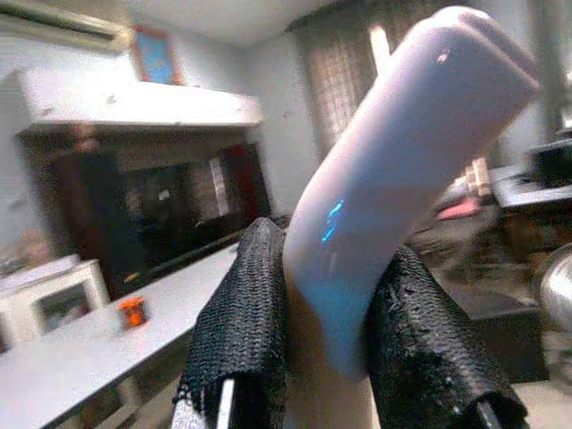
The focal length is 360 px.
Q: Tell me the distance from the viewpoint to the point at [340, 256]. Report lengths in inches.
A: ~2.6 inches
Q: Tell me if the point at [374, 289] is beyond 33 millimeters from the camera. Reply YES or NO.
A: YES
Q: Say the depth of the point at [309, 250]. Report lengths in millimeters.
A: ~70 millimeters
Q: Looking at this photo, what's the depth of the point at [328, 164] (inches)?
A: ~2.8 inches
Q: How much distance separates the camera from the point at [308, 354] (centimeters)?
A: ~7.5 centimeters
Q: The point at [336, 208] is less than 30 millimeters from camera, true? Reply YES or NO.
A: NO
